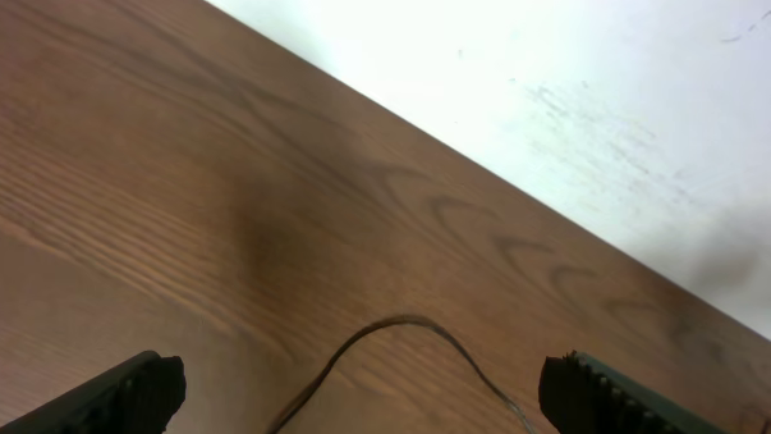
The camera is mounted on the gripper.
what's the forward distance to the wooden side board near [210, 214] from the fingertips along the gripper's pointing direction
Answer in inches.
12.9 inches
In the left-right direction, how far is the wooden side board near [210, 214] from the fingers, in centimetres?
left by 16.2 centimetres
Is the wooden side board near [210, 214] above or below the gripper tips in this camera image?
above
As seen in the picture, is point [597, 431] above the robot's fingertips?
no
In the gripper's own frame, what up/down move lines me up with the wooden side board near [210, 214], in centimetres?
down by 10.5 centimetres
